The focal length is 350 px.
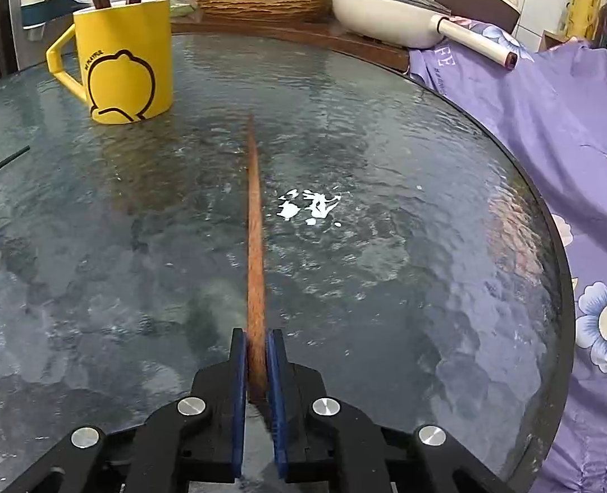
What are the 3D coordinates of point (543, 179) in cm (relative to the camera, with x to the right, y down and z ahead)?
(40.4, -10.9, 46.4)

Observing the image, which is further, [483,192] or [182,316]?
[483,192]

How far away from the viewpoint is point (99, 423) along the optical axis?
3.85 inches

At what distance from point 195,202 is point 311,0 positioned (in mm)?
759

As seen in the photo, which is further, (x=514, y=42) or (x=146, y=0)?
(x=514, y=42)

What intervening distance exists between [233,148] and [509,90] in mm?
578

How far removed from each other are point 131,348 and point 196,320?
0.099 feet

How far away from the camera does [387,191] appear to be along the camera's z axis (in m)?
0.230

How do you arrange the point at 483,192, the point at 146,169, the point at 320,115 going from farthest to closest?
the point at 320,115, the point at 483,192, the point at 146,169

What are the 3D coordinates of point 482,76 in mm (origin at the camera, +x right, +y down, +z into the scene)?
(371, -336, 568)

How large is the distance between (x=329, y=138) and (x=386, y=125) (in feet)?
0.254

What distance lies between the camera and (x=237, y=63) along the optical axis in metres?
0.410

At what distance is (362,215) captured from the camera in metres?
0.206

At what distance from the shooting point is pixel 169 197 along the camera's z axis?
192 millimetres

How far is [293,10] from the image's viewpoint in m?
0.687

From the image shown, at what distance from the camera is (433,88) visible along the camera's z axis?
2.064 feet

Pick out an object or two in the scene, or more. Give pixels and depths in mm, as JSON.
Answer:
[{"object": "brown chopstick", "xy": [254, 225], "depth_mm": 181}, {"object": "yellow mug", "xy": [126, 57], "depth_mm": 214}]

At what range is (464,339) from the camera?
0.152 metres
